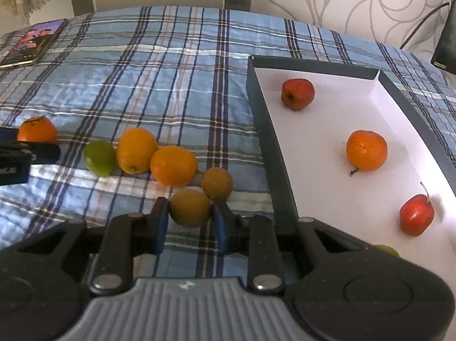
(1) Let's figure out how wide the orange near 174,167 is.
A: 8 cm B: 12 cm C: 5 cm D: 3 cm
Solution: D
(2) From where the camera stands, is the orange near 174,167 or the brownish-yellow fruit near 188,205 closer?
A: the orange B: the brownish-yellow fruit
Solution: B
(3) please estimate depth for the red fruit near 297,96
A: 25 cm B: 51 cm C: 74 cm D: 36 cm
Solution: A
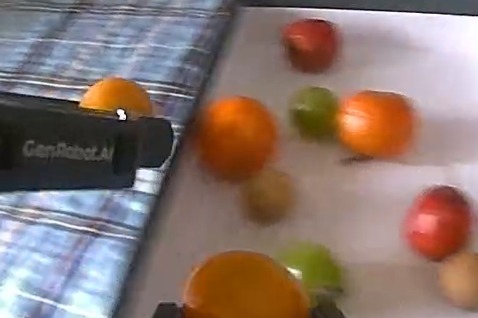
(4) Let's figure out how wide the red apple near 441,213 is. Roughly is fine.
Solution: 3 cm
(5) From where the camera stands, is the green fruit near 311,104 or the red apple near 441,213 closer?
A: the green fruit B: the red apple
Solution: B
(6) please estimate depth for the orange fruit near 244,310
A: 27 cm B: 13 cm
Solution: B
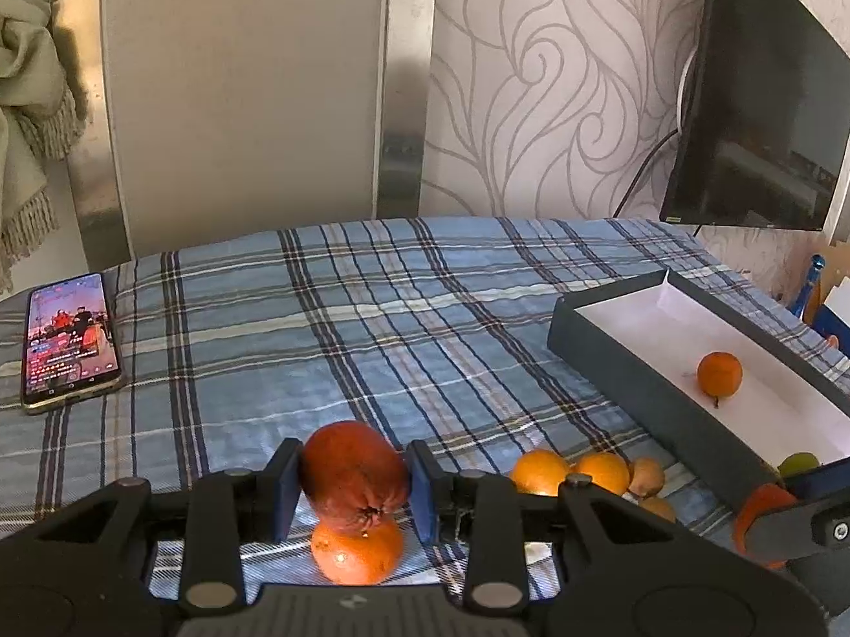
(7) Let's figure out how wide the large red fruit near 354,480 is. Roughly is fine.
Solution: 3 cm
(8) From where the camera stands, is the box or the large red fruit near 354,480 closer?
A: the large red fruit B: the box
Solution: A
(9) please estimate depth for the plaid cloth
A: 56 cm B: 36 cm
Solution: B
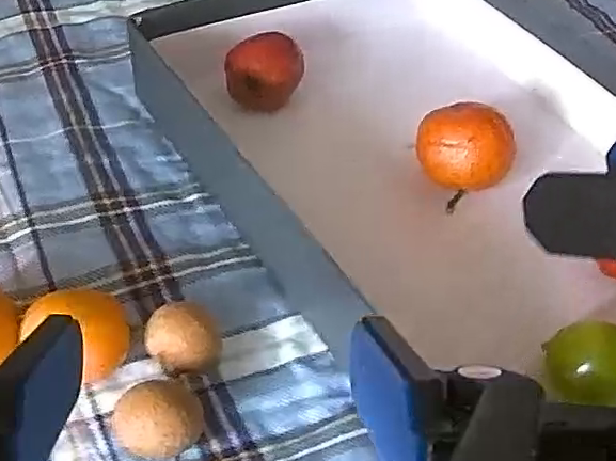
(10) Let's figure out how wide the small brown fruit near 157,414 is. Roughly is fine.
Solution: 3 cm
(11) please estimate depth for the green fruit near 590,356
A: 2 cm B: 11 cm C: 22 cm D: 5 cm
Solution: C
